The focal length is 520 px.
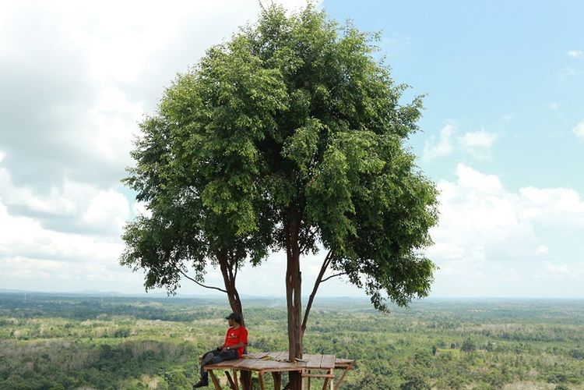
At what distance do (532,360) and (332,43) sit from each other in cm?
7637

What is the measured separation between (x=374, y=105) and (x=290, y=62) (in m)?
1.86

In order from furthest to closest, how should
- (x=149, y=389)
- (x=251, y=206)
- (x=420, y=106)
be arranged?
(x=149, y=389) > (x=420, y=106) > (x=251, y=206)

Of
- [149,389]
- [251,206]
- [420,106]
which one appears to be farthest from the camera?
[149,389]

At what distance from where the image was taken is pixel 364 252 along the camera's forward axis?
36.8 ft

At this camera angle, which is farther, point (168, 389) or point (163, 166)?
point (168, 389)

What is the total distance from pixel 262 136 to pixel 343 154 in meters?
1.47

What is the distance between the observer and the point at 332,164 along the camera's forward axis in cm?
864

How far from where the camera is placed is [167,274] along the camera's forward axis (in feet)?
42.3

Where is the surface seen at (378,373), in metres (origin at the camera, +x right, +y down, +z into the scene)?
(10.24, 20.98, 61.81)

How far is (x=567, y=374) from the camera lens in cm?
6488

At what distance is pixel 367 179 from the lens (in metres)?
9.80

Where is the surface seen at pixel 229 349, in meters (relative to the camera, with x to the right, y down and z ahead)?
(-1.13, 2.77, 9.45)

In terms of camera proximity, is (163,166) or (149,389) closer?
(163,166)

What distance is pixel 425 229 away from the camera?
34.3 ft

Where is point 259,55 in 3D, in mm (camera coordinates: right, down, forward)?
(-643, -2766, 10430)

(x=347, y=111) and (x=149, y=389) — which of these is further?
(x=149, y=389)

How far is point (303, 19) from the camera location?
34.9 feet

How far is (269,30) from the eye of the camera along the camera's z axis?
10766 millimetres

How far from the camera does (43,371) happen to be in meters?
63.8

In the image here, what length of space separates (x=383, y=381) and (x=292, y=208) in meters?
52.1

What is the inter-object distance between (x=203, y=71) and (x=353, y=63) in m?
3.01

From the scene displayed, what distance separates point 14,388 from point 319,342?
3985 cm
